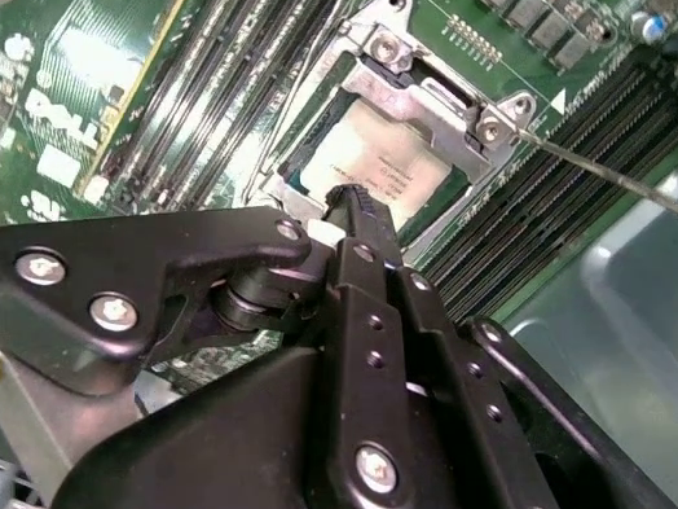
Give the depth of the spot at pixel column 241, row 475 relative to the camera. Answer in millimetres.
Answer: Approx. 64 mm.
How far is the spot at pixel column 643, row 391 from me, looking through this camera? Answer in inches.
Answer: Approx. 6.4 in.
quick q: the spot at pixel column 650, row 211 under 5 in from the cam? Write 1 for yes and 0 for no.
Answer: 0
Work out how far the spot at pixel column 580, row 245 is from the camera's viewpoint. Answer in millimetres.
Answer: Approx. 209 mm.
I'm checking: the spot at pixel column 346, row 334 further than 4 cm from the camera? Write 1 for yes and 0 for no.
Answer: 1
